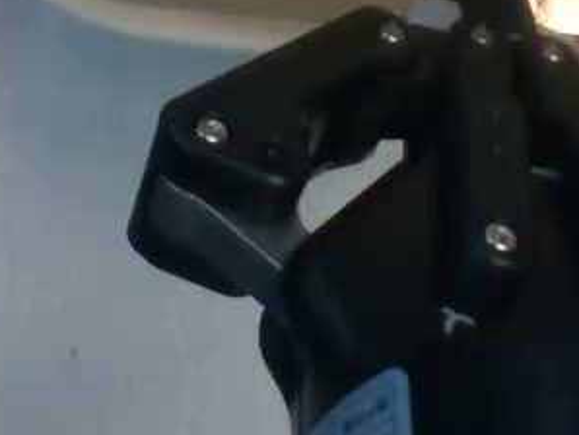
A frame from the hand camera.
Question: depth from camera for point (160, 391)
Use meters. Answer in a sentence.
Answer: In camera coordinates, point (160, 391) has a depth of 0.505 m.

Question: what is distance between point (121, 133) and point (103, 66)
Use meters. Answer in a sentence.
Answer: In the real scene, point (121, 133) and point (103, 66) are separated by 0.028 m, point to point.

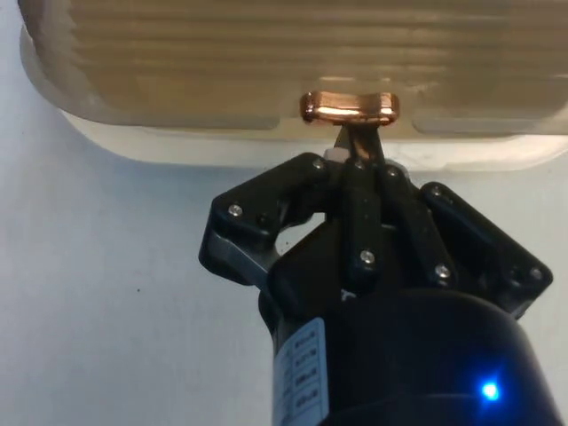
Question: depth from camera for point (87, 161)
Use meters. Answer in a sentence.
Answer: In camera coordinates, point (87, 161) has a depth of 0.478 m.

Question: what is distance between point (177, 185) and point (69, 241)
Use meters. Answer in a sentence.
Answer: In the real scene, point (177, 185) and point (69, 241) are separated by 0.115 m, point to point.

